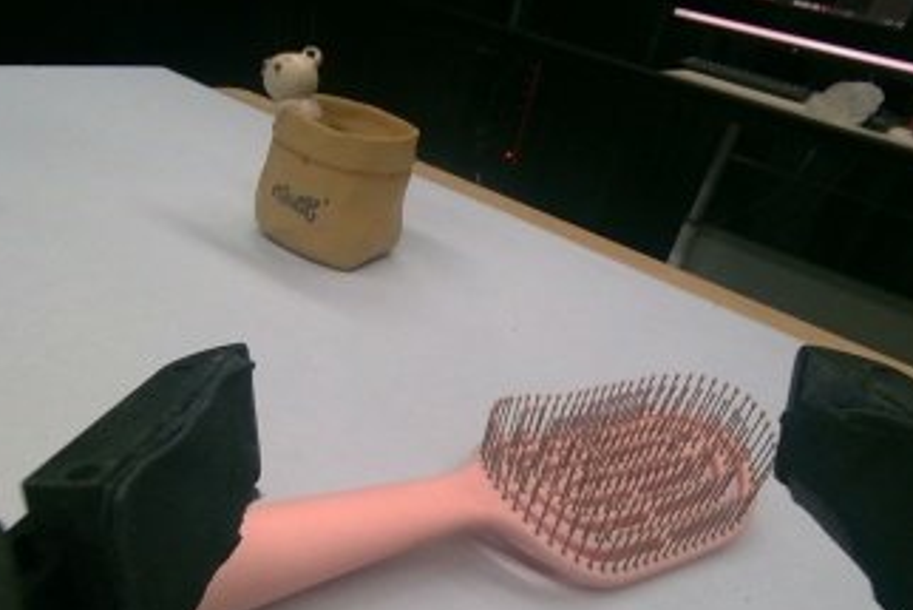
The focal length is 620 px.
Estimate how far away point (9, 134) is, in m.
0.402
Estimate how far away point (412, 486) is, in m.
0.193
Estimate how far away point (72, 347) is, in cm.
24.1
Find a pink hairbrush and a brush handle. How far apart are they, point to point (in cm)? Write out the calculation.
Pink hairbrush: pixel (613, 475), depth ~ 23.0 cm
Brush handle: pixel (313, 537), depth ~ 16.5 cm
Difference across the image ~ 9.6 cm
Depth difference = 23.0 - 16.5 = 6.5 cm
Distance = sqrt(difference across the image**2 + depth difference**2) = sqrt(9.6**2 + 6.5**2) = 11.6 cm
